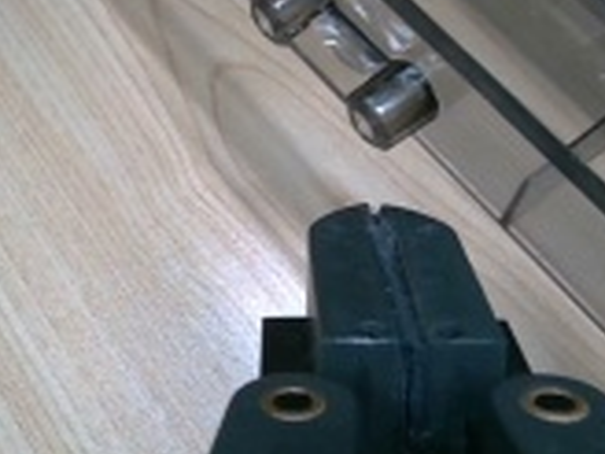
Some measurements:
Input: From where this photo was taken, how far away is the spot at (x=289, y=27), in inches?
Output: around 5 in
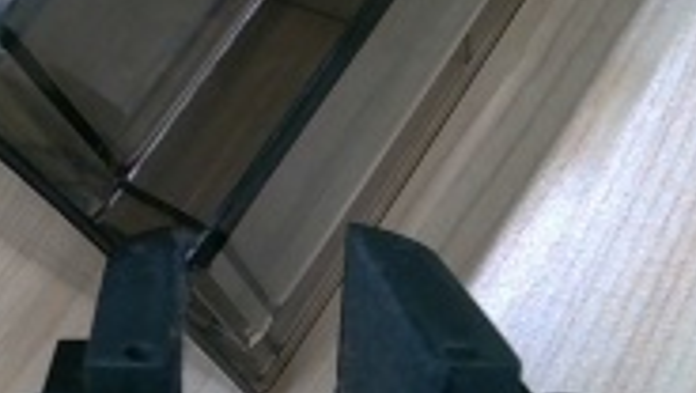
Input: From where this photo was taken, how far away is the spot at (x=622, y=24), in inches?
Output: around 7 in
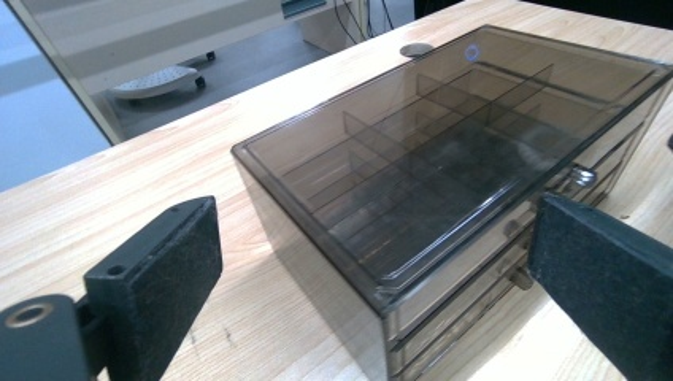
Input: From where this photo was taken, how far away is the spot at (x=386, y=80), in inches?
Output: around 9 in
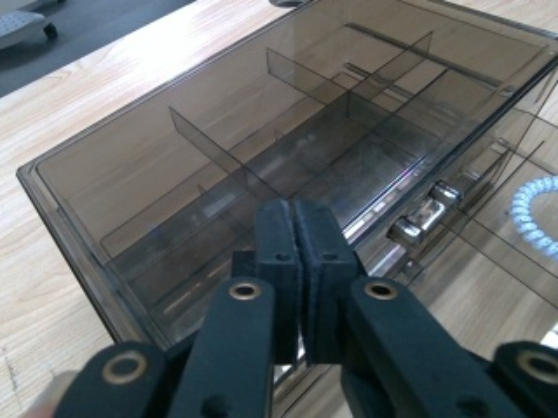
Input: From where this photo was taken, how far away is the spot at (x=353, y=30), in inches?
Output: around 10 in
